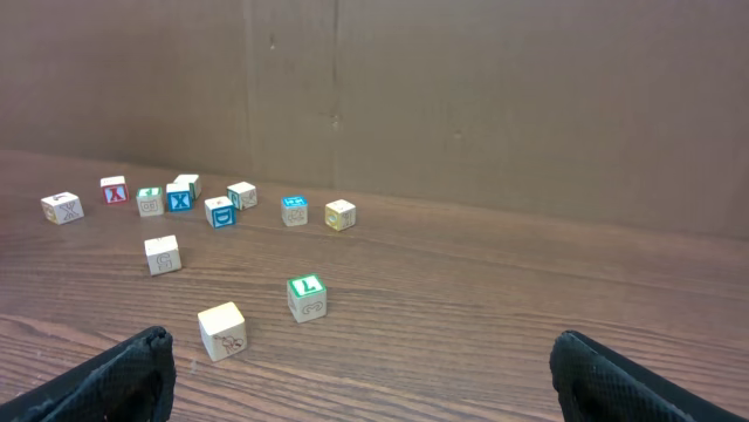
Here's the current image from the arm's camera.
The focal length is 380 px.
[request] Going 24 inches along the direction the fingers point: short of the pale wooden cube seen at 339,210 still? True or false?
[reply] false
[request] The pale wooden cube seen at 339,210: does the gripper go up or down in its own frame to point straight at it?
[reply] down
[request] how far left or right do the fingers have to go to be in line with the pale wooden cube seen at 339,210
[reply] left: 4.4 centimetres
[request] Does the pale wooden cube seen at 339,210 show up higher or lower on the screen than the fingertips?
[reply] higher
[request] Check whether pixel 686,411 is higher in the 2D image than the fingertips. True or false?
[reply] false
